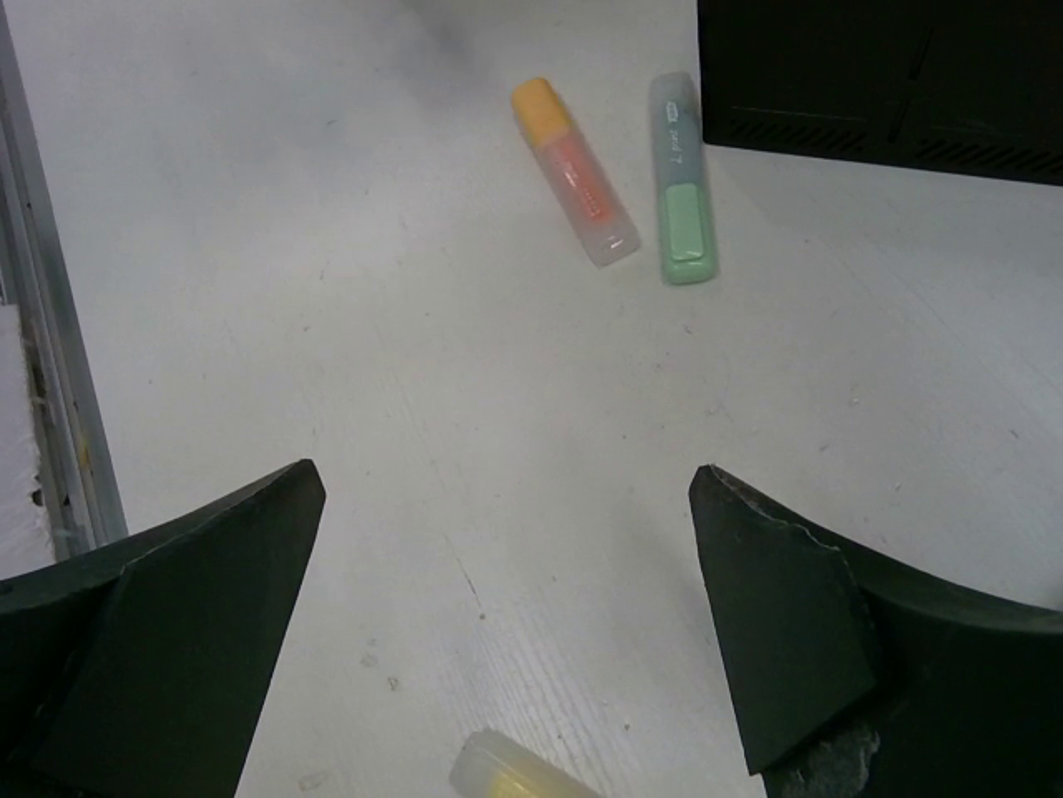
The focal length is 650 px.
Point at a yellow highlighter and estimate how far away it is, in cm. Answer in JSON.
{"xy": [492, 768], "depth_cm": 25.6}
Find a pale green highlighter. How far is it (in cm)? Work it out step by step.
Position in the image: (685, 223)
Edges: (656, 181), (704, 176)
Apparent span = sqrt((704 - 656)^2 + (181 - 176)^2) = 48 px
Real span ≈ 2.2 cm
Distance = focal length * real span / apparent span = 650 * 2.2 / 48 = 29.8 cm
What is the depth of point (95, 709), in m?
0.074
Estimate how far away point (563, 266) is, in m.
0.325
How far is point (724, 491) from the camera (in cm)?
12.9
